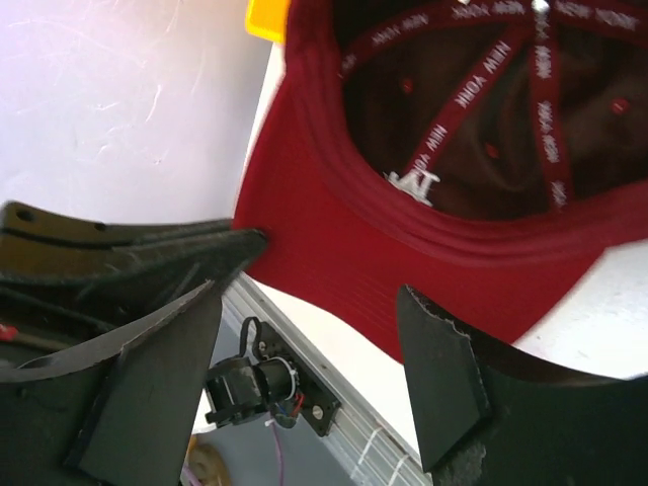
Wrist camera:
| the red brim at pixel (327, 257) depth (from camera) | 9.6 inches |
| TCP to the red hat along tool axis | 4.5 inches |
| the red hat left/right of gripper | right |
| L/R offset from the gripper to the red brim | right: 0.3 inches |
